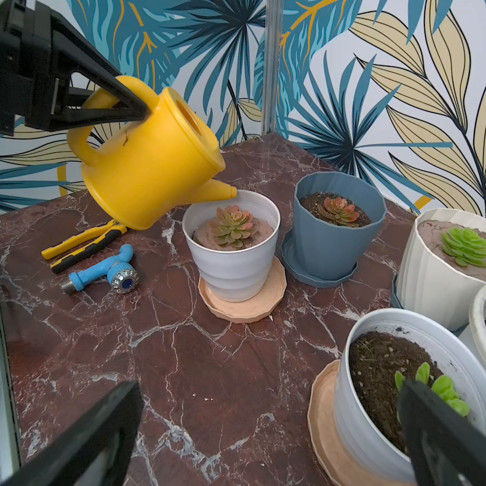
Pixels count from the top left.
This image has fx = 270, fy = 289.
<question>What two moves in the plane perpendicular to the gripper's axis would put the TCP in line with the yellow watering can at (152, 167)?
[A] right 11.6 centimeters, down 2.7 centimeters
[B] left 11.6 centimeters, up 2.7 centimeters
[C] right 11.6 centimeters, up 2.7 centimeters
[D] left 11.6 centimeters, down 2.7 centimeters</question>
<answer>[B] left 11.6 centimeters, up 2.7 centimeters</answer>
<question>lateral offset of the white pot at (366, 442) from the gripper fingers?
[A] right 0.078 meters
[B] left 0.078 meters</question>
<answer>[A] right 0.078 meters</answer>
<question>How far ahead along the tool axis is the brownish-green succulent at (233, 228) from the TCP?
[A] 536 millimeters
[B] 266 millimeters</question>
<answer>[B] 266 millimeters</answer>
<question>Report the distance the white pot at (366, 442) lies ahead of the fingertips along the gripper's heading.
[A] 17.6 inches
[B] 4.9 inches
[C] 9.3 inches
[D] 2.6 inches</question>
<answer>[D] 2.6 inches</answer>
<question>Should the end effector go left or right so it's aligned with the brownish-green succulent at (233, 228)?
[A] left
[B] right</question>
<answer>[A] left</answer>
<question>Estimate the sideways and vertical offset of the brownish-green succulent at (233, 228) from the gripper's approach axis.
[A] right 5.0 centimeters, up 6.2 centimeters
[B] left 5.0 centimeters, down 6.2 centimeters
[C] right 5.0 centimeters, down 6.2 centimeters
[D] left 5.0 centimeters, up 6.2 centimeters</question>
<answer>[B] left 5.0 centimeters, down 6.2 centimeters</answer>
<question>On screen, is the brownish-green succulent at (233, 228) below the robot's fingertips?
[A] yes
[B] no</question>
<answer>[B] no</answer>
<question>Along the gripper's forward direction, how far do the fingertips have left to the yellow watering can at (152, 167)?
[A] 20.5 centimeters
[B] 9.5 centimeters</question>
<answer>[A] 20.5 centimeters</answer>
